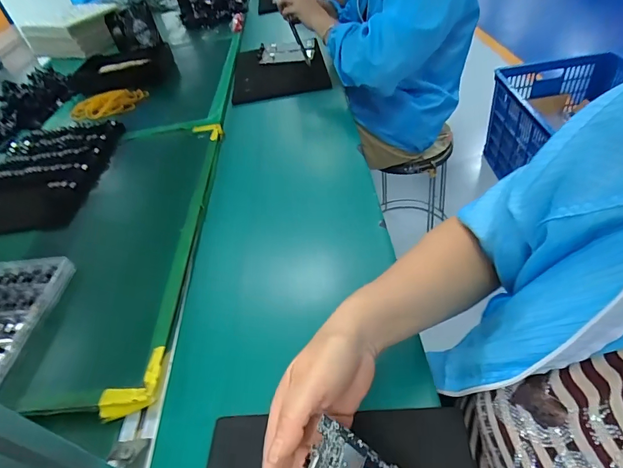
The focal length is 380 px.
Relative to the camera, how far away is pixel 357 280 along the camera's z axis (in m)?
1.23

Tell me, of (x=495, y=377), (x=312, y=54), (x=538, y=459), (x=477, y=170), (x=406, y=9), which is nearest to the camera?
(x=538, y=459)

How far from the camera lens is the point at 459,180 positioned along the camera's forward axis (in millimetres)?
1739

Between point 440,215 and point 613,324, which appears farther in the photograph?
point 440,215

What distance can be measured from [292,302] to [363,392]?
926 millimetres

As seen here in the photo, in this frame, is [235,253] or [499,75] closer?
[235,253]

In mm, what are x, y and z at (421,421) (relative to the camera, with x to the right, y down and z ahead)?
(105, 180, 364)

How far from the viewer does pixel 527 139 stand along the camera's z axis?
1.35 meters

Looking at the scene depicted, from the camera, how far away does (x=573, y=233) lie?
247 millimetres

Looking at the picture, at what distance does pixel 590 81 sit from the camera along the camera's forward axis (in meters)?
1.42

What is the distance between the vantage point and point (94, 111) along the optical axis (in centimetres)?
94.8

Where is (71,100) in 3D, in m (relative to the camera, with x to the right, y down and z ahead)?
(-0.655, -0.362, 1.032)

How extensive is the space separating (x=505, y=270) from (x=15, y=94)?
1169 millimetres

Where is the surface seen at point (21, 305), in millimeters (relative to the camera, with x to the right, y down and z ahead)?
(-392, 97, 512)

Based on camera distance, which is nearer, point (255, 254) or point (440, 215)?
point (255, 254)

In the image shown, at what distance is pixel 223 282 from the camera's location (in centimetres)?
115.1

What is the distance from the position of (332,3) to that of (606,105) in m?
0.91

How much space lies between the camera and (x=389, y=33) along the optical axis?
73.5 cm

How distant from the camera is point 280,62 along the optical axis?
3.399 ft

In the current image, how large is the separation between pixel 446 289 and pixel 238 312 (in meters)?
0.92

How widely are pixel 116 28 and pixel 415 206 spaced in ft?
4.00

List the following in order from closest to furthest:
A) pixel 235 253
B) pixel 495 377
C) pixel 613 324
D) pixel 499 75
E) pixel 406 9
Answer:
pixel 613 324 < pixel 495 377 < pixel 406 9 < pixel 235 253 < pixel 499 75

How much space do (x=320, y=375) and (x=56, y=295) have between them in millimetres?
441
